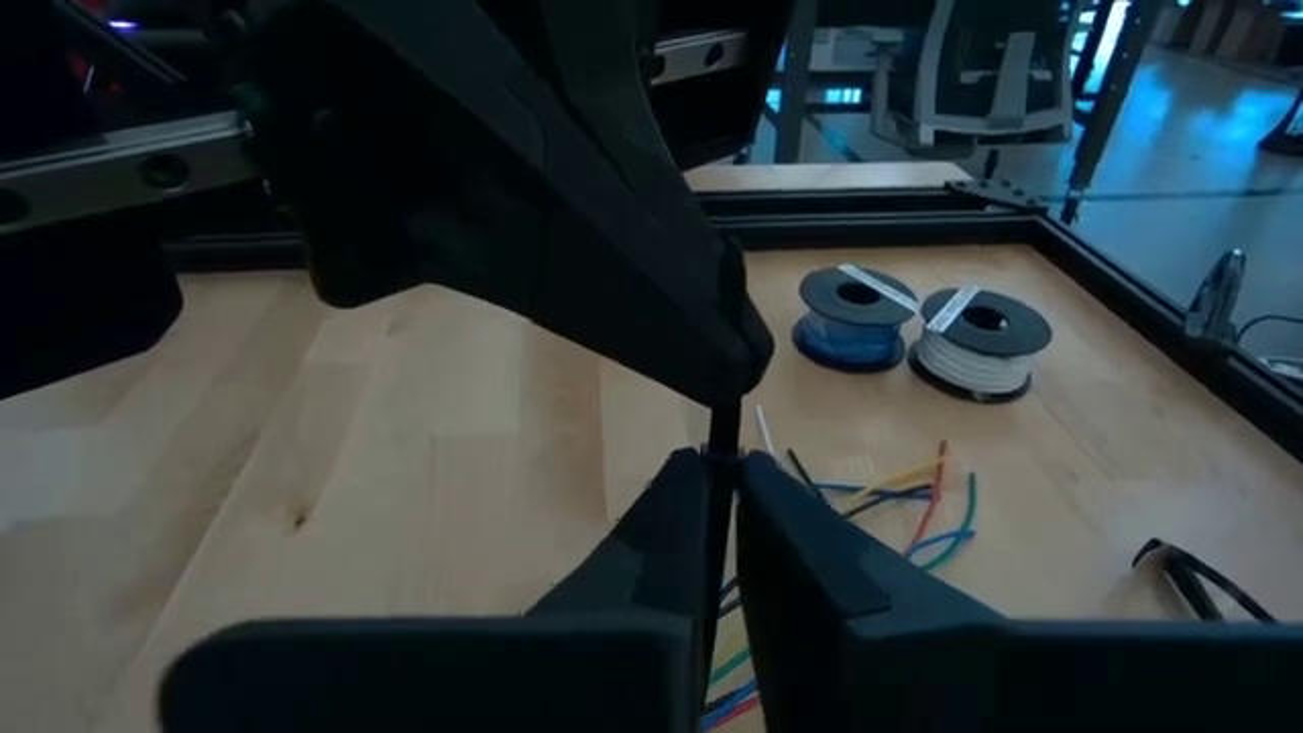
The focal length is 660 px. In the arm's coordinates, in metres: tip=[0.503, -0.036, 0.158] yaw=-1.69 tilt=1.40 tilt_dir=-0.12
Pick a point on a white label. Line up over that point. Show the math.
White label: pixel (852, 271)
Spot straight below the gripper: (721, 478)
Error right in the image ≈ 0.108 m
Error up in the image ≈ 0.293 m
Image right, in the arm's axes = (cos(yaw), sin(yaw)) = (cos(-1.69), sin(-1.69)) = (-0.119, -0.993)
Image up, in the arm's axes = (-sin(yaw), cos(yaw)) = (0.993, -0.119)
Move = error right · image right + error up · image up = 0.108 · (-0.119, -0.993) + 0.293 · (0.993, -0.119) = (0.278, -0.142) m
Goal = tip + move = (0.503, -0.036) + (0.278, -0.142) = (0.781, -0.178) m
Length of the move = √(0.278² + (-0.142)²) = 0.312 m
Lined up before the move (within 0.02 m)? 0.312 ≥ 0.02, so no
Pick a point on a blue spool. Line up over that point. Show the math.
Blue spool: pixel (847, 339)
Spot straight below the gripper: (721, 478)
Error right in the image ≈ 0.098 m
Error up in the image ≈ 0.248 m
Image right, in the arm's axes = (cos(yaw), sin(yaw)) = (cos(-1.69), sin(-1.69)) = (-0.119, -0.993)
Image up, in the arm's axes = (-sin(yaw), cos(yaw)) = (0.993, -0.119)
Move = error right · image right + error up · image up = 0.098 · (-0.119, -0.993) + 0.248 · (0.993, -0.119) = (0.235, -0.127) m
Goal = tip + move = (0.503, -0.036) + (0.235, -0.127) = (0.738, -0.163) m
Length of the move = √(0.235² + (-0.127)²) = 0.267 m
Lined up before the move (within 0.02 m)? 0.267 ≥ 0.02, so no
